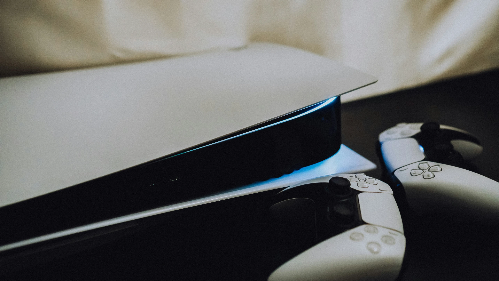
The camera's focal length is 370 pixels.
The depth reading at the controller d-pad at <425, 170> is 29.6 cm.
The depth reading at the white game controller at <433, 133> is 34.4 cm.
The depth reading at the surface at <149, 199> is 25.2 cm.
